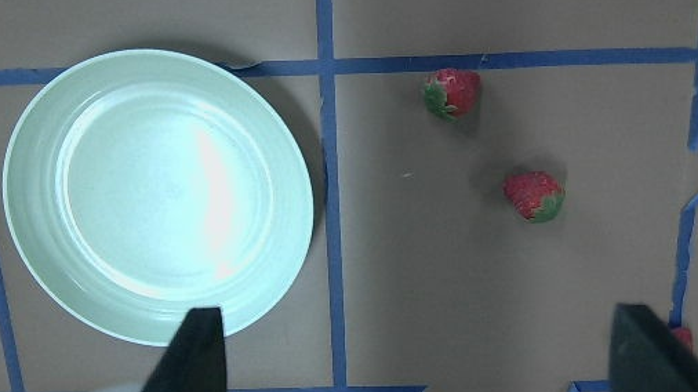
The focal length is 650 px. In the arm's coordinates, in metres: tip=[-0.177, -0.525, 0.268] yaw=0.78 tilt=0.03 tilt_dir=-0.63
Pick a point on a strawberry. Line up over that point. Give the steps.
Strawberry: pixel (451, 89)
Where the gripper would land: (394, 131)
Offset right in the picture ≈ 0.033 m
Offset up in the picture ≈ 0.031 m
Picture right, in the arm's axes = (cos(yaw), sin(yaw)) = (cos(0.78), sin(0.78)) = (0.711, 0.703)
Picture up, in the arm's axes = (-sin(yaw), cos(yaw)) = (-0.703, 0.711)
Move = offset right × picture right + offset up × picture up = 0.033 × (0.711, 0.703) + 0.031 × (-0.703, 0.711) = (0.002, 0.045) m
New position = tip + move = (-0.177, -0.525) + (0.002, 0.045) = (-0.175, -0.480) m
Distance to move = √(0.002² + 0.045²) = 0.045 m
Lined up before the move (within 0.02 m)? 0.045 ≥ 0.02, so no
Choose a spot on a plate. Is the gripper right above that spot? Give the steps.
Plate: pixel (157, 195)
Where the gripper would land: (394, 131)
Offset right in the picture ≈ -0.157 m
Offset up in the picture ≈ -0.039 m
Picture right, in the arm's axes = (cos(yaw), sin(yaw)) = (cos(0.78), sin(0.78)) = (0.711, 0.703)
Picture up, in the arm's axes = (-sin(yaw), cos(yaw)) = (-0.703, 0.711)
Move = offset right × picture right + offset up × picture up = -0.157 × (0.711, 0.703) + (-0.039) × (-0.703, 0.711) = (-0.084, -0.138) m
New position = tip + move = (-0.177, -0.525) + (-0.084, -0.138) = (-0.261, -0.663) m
Distance to move = √((-0.084)² + (-0.138)²) = 0.162 m
Lined up (within 0.02 m)? 0.162 ≥ 0.02, so no
